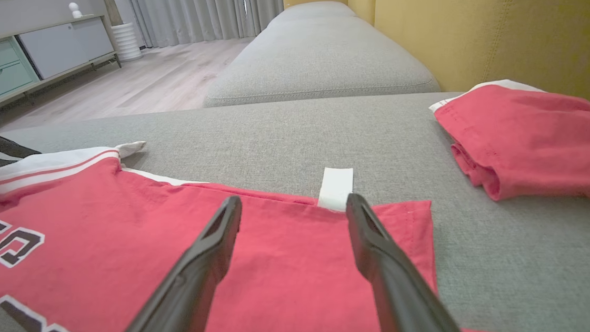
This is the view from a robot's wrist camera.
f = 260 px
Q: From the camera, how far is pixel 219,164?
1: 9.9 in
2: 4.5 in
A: 1
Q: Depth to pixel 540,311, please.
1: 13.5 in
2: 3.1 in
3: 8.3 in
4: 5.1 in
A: 4
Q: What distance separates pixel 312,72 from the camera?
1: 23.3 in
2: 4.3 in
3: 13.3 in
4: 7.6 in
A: 1
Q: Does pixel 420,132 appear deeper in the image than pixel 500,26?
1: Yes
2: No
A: 2
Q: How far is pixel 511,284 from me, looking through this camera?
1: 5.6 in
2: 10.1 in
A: 1
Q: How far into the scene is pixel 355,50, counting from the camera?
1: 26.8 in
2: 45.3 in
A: 1
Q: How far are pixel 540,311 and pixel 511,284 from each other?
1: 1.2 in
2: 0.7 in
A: 2
